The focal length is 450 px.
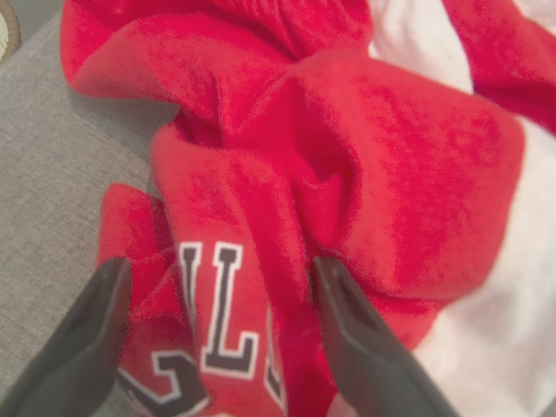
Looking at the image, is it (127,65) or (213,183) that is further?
(127,65)

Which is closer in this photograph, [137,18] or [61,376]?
[61,376]

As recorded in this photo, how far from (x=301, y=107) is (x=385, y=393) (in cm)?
6.5

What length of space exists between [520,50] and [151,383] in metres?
0.138

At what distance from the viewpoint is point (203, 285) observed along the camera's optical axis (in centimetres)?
9.3

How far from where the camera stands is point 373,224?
103mm

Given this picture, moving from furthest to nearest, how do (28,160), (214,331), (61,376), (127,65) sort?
(28,160), (127,65), (214,331), (61,376)

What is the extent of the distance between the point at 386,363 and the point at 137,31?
111 mm

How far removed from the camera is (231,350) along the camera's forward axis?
0.091m

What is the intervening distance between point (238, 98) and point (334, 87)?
2.4 centimetres

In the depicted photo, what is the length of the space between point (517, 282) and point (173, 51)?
0.102 metres

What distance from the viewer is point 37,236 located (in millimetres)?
142

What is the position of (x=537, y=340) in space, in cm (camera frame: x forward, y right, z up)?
(10.5, 5.6, -2.9)

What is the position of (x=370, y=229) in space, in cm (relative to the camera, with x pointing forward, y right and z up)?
(10.3, 2.0, -0.5)

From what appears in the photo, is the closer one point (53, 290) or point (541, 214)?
point (541, 214)

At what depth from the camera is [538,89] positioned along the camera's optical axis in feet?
0.481

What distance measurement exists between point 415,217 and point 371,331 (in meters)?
0.033

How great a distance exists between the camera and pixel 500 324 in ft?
0.350

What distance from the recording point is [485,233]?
4.05 inches

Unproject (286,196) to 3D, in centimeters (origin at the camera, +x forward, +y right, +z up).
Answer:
(10.6, 0.2, 0.3)

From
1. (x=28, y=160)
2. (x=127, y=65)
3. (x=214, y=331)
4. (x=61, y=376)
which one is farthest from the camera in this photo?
(x=28, y=160)

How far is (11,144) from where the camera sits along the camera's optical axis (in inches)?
5.99

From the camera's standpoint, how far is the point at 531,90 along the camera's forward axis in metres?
0.147
